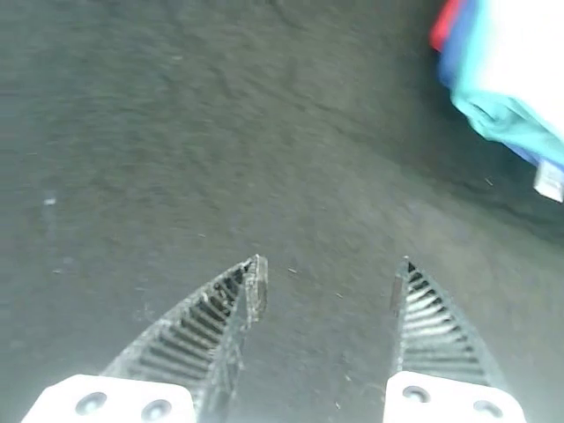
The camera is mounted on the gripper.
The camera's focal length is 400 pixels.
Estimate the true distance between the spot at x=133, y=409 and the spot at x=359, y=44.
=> Around 22.1cm, point to point.
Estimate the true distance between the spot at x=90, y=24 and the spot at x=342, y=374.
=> Around 23.1cm, point to point.
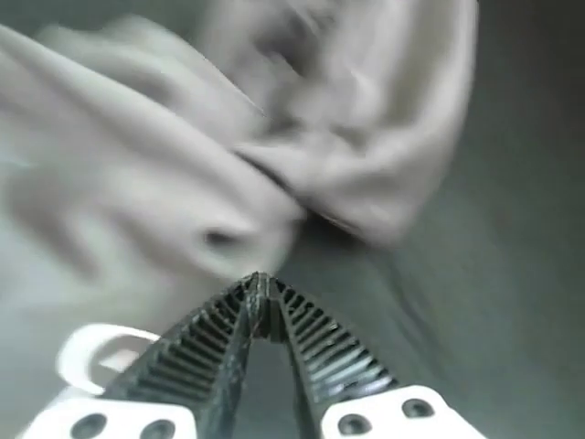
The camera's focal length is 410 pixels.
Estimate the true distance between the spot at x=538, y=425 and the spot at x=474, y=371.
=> Around 3.6cm, point to point.
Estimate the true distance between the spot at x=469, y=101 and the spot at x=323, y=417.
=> Around 19.9cm, point to point.
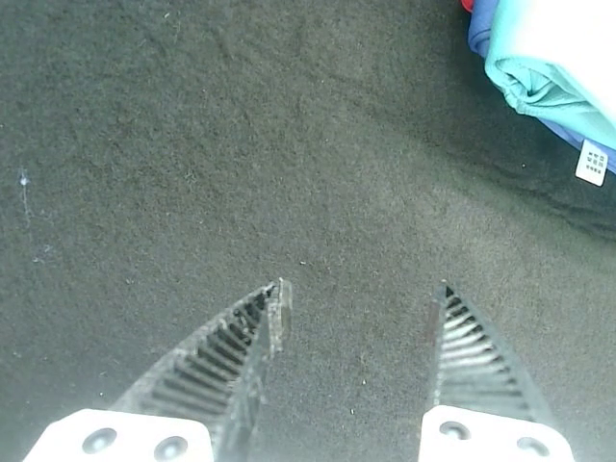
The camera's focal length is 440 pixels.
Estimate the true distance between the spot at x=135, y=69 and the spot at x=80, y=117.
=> Around 3.3cm, point to point.
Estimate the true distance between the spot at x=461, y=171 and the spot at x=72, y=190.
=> Around 18.6cm, point to point.
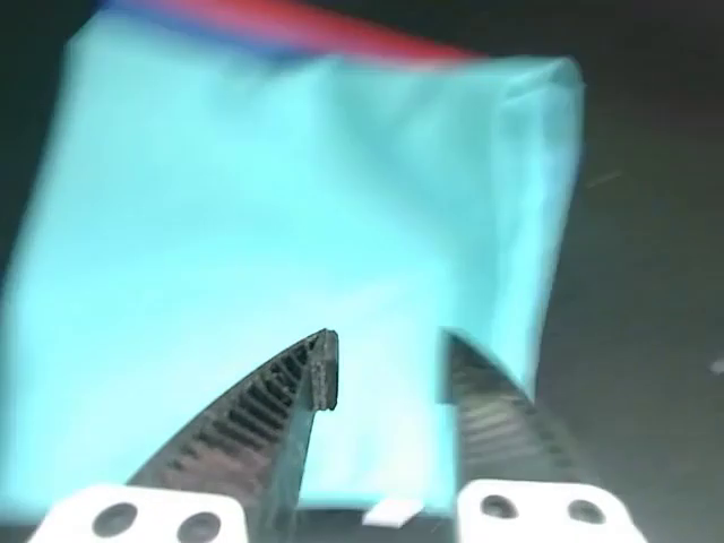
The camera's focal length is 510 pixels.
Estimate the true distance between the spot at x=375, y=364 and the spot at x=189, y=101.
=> Around 13.7cm, point to point.
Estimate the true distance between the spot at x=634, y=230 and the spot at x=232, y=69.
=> Around 21.0cm, point to point.
